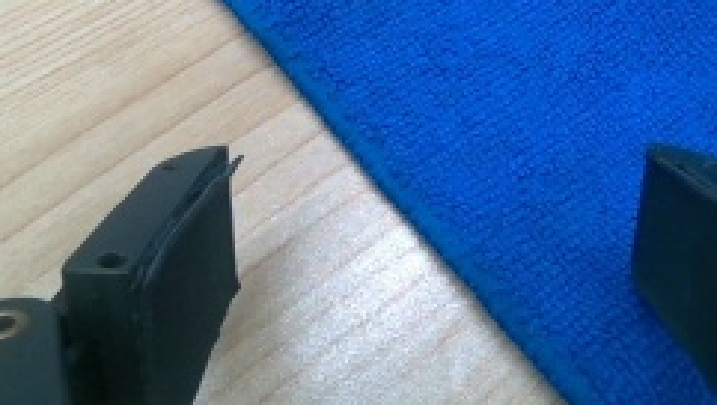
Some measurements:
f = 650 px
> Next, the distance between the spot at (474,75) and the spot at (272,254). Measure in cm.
5.4 centimeters
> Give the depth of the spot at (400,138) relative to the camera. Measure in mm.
126 millimeters
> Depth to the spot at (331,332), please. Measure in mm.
112 millimeters
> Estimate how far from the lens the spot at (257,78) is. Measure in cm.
13.4 centimeters
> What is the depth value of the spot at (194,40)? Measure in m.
0.138 meters
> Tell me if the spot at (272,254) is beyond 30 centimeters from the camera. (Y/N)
N
